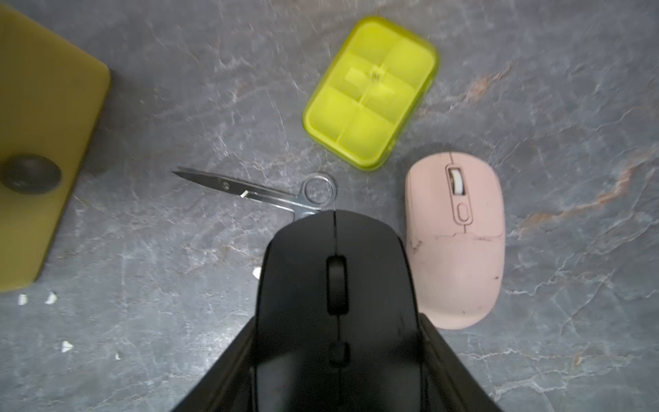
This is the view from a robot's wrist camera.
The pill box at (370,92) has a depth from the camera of 16.5 centimetres.
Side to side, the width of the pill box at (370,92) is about 6.8 centimetres.
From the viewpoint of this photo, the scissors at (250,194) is 19.0 centimetres away.
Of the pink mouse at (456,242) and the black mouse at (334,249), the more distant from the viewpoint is the pink mouse.
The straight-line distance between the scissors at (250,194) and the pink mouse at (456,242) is 15.3 centimetres.
